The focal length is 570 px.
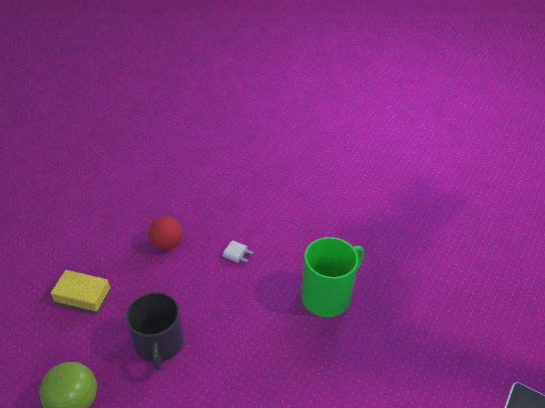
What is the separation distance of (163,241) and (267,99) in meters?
0.572

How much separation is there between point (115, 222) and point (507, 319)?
781 mm

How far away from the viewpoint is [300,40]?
1.716m

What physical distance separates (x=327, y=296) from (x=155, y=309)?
297mm

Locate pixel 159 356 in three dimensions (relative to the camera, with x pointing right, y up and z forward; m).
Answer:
(-0.186, -0.252, 0.936)

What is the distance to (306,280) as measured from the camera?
0.994 m

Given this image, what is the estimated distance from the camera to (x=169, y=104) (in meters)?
1.476

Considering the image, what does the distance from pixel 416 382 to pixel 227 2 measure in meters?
1.396

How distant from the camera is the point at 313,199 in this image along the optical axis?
4.061ft

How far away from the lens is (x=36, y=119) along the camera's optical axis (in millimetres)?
1422

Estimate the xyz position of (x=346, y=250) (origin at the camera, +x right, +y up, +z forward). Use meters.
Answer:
(0.130, -0.082, 1.011)

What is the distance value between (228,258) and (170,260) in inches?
4.48

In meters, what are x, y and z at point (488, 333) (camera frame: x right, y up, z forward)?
(0.380, -0.229, 1.007)

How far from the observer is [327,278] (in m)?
0.947

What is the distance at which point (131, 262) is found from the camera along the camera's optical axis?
1.106 m

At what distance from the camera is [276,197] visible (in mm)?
1240

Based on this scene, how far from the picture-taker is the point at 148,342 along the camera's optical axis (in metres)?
0.909

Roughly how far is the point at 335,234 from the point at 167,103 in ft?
1.968
